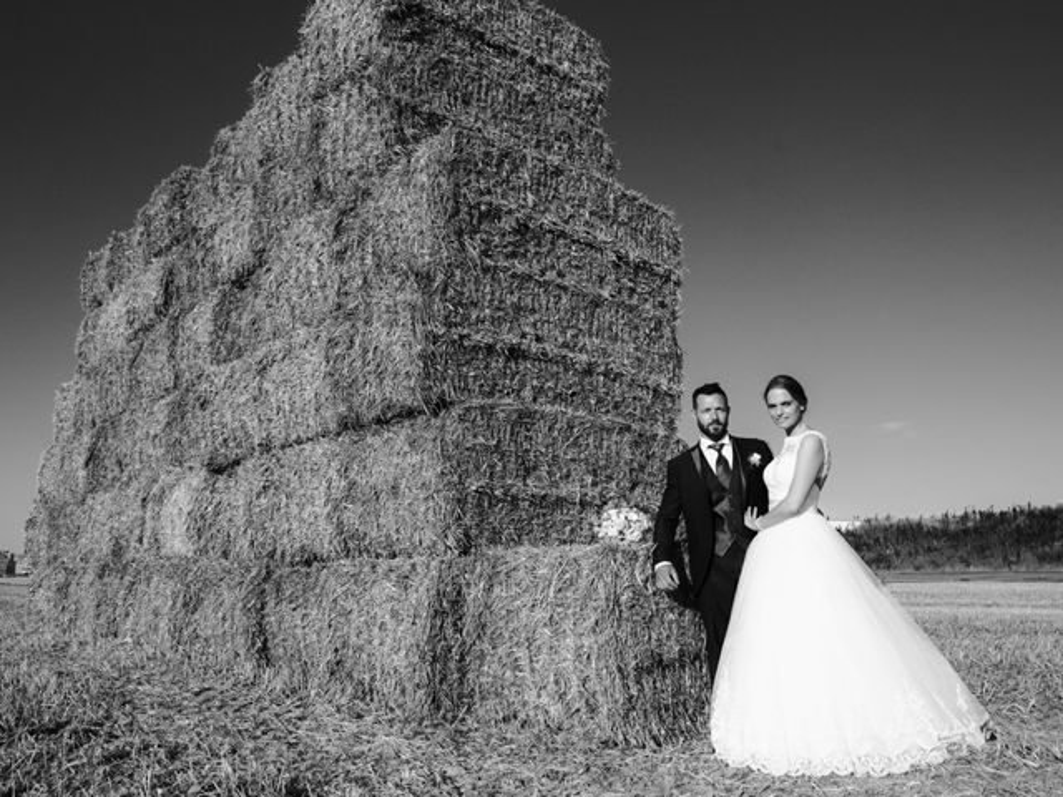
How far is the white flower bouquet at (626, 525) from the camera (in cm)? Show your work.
Edge pixels: (595, 524), (652, 524)
Physical size ~ 39.8 cm
Size in the image = 652 - 595 = 57 px
Focal length ~ 880 px
Depth = focal length * physical size / size in the image = 880 * 39.8 / 57 = 614.5 cm
